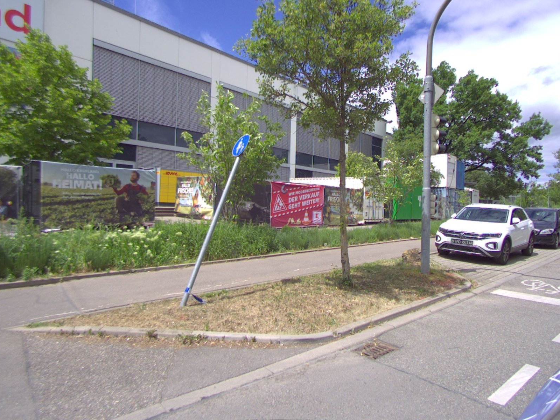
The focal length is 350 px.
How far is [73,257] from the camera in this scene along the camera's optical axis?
6310mm

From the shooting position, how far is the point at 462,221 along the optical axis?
9911 mm

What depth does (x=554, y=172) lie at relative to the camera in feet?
77.4

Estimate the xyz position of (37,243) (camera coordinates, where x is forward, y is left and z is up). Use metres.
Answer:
(5.95, 4.13, -0.55)

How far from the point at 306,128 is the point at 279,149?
22103mm

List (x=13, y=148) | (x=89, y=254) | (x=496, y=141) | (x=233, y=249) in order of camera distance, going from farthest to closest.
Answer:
(x=496, y=141), (x=13, y=148), (x=233, y=249), (x=89, y=254)

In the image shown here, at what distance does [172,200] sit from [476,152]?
3358 centimetres

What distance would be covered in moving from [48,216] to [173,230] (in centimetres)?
464

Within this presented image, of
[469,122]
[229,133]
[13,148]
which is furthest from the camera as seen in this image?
[469,122]

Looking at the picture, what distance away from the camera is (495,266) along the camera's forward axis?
8646 mm

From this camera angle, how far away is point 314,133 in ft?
20.0

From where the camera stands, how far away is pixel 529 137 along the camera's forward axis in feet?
121

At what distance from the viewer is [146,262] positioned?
272 inches

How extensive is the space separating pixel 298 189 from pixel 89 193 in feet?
29.2

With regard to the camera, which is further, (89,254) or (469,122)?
(469,122)

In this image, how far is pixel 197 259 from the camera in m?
7.66

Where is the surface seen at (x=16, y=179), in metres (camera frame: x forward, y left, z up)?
(9.64, 7.29, 0.82)

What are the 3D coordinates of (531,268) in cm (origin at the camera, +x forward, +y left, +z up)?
(852, -619, -139)

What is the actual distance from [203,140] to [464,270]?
7363 millimetres

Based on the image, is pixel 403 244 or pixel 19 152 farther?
pixel 19 152

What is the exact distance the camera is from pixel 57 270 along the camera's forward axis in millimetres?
6050

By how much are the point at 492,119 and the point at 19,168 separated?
40373mm

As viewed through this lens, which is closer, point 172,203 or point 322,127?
point 322,127
